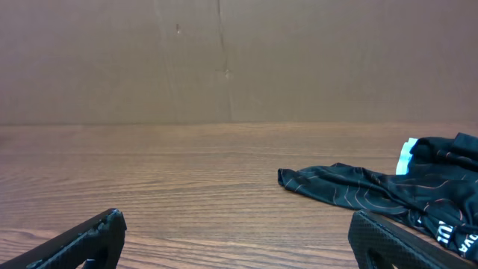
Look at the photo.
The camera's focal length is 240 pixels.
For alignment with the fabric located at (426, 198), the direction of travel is right.
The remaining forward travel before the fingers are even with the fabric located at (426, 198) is 7.1 in.
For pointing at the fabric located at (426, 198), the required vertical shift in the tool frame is down.
